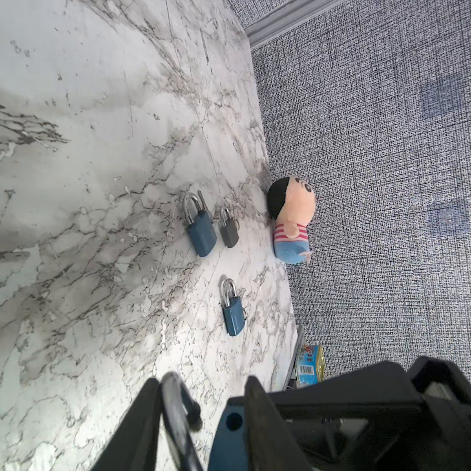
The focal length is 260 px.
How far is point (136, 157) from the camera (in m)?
0.222
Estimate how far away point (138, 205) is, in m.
0.217
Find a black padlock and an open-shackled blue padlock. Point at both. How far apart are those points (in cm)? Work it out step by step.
Black padlock: pixel (227, 224), depth ≈ 35.1 cm
Open-shackled blue padlock: pixel (233, 309), depth ≈ 32.3 cm
Offset across the image ≈ 9.9 cm
Depth offset = 35.1 − 32.3 = 2.8 cm
Distance = √(offset across the image² + depth offset²) = √(9.9² + 2.8²) = 10.3 cm
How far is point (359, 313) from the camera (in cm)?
66.5
